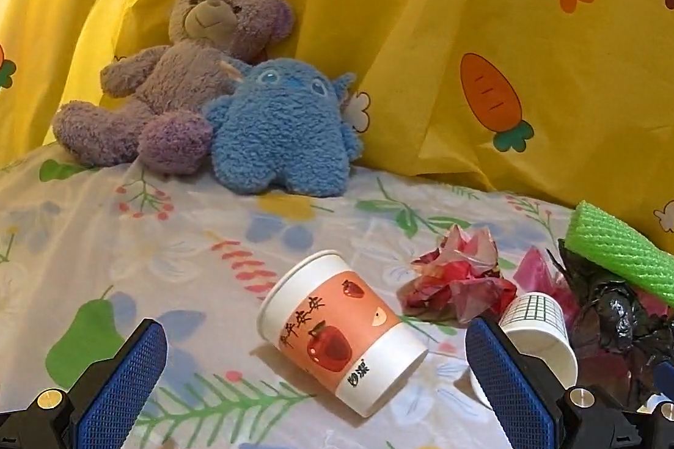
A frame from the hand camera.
> Moving the purple teddy bear only sideways to close the gap with the orange-and-white paper cup, does it go right or left?
Right
> If a function returns true when its first argument is farther from the camera, does `check(the orange-and-white paper cup, the purple teddy bear)` return true?
No
> Sweeping your eyes across the image from left to right, which do you reach first, the purple teddy bear or the orange-and-white paper cup?
The purple teddy bear
> Would it be accurate to say the purple teddy bear is farther from the camera than the orange-and-white paper cup?
Yes
